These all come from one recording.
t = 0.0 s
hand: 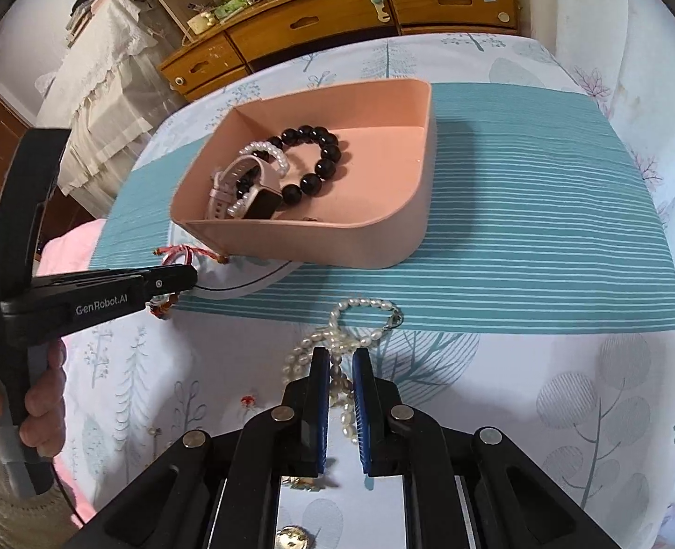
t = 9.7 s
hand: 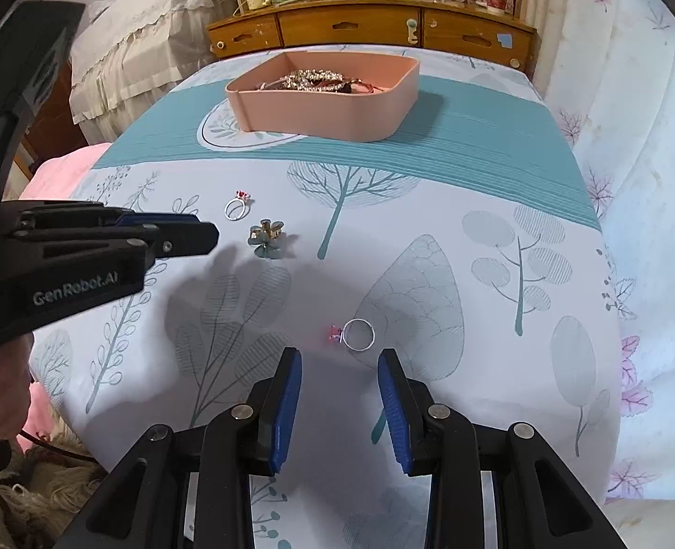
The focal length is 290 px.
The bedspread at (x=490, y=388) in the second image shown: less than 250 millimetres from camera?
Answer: yes
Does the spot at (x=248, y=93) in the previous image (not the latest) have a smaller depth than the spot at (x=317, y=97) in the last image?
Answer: no
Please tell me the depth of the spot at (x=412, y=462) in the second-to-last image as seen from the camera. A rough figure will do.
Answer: 57 millimetres
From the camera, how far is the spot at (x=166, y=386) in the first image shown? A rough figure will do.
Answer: 180 millimetres
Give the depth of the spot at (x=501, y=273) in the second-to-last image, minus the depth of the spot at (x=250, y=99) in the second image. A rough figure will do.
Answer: -88 millimetres
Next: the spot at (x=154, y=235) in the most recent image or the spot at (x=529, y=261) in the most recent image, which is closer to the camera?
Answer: the spot at (x=154, y=235) in the most recent image
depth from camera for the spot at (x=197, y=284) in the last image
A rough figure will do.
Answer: 173 millimetres
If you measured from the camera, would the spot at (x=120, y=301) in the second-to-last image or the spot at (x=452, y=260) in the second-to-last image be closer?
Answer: the spot at (x=120, y=301) in the second-to-last image
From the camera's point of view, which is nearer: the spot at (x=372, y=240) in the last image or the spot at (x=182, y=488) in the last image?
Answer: the spot at (x=182, y=488) in the last image
